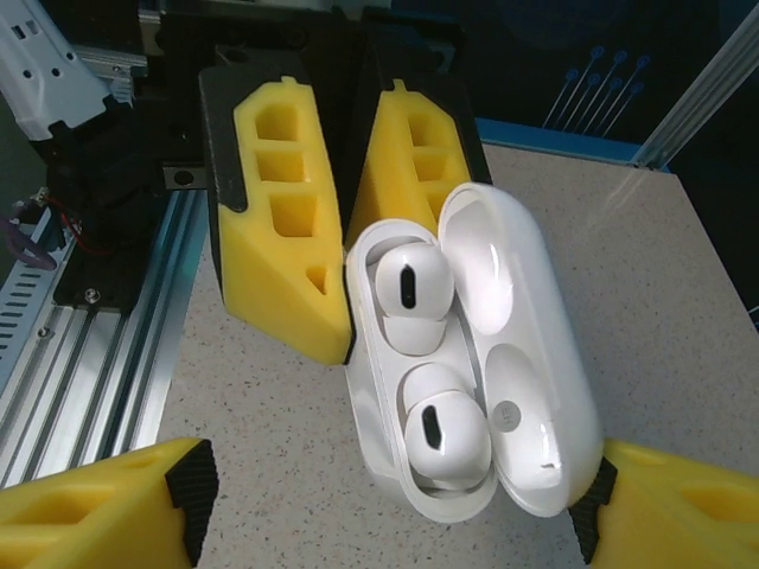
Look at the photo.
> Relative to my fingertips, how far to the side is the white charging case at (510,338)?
Right 2.1 cm
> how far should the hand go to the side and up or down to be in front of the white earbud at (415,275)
Right 0.5 cm, up 3.7 cm
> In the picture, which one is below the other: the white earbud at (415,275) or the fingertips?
The fingertips
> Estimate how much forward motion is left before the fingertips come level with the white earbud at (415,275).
0.9 cm
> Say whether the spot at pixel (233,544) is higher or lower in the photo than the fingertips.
Lower
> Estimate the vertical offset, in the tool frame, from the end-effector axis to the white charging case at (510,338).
Up 2.8 cm
